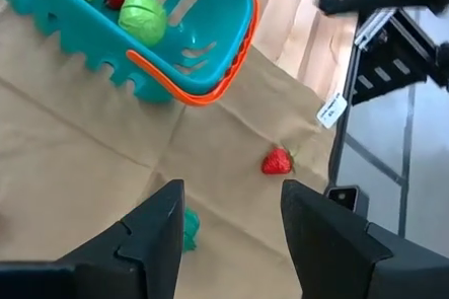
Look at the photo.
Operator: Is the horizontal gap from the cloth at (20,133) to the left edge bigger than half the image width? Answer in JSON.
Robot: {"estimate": "no"}
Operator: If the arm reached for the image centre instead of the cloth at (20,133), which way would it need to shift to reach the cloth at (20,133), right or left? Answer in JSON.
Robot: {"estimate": "left"}
